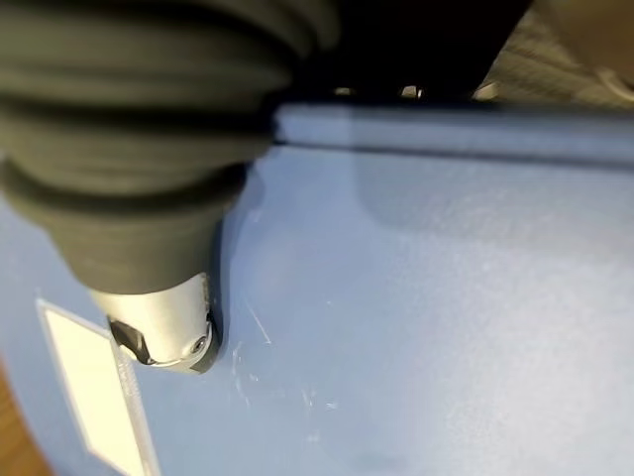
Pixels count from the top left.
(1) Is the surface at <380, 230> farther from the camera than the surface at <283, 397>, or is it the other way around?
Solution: the surface at <283, 397>
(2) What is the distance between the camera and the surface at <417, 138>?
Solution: approximately 98 mm
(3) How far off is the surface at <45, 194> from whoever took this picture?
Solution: approximately 97 mm
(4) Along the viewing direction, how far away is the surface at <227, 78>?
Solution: approximately 94 mm
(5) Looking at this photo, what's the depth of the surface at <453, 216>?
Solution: approximately 97 mm
